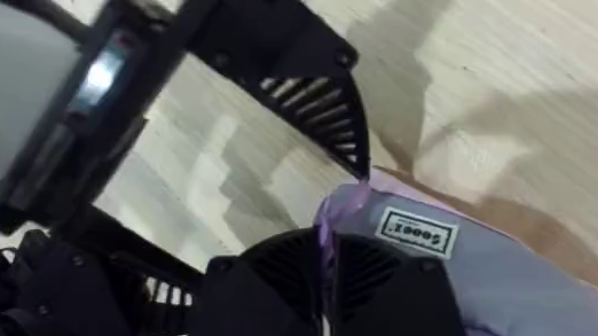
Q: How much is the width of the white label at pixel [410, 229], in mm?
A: 16mm
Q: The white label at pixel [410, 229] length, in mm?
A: 37mm
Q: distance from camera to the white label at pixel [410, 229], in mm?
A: 208mm
